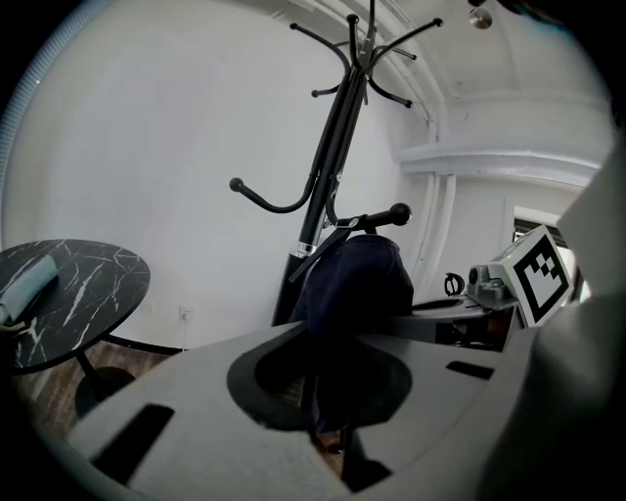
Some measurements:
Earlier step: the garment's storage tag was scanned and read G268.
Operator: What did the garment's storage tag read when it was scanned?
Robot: G268
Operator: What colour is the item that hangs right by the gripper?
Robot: Dark navy or black
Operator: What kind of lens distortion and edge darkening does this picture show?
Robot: Fisheye curvature with black corners
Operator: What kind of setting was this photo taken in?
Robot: An indoor room with white walls
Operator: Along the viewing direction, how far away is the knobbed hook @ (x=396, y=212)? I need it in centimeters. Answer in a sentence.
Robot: I'd estimate 12.2 centimeters.
